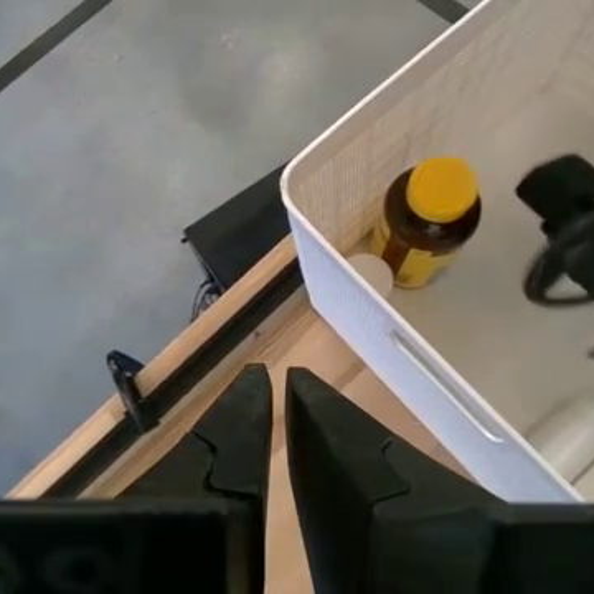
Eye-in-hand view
- the yellow cap sideways distance from gripper (m; count right as positive): 0.136
- the yellow cap z-depth (m): 0.380
